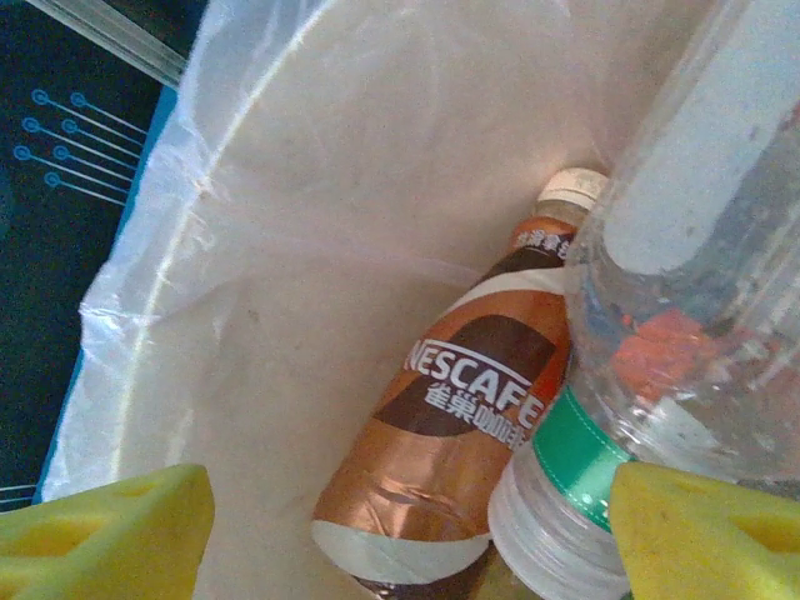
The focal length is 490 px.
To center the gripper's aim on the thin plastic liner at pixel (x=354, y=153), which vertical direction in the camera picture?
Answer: up
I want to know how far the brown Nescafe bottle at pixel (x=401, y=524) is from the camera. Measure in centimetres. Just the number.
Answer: 14.2
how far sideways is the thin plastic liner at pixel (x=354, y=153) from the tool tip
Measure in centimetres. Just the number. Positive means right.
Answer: -1.5
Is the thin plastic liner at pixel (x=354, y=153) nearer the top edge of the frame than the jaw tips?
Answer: yes
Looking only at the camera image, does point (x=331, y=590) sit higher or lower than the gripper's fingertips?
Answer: lower
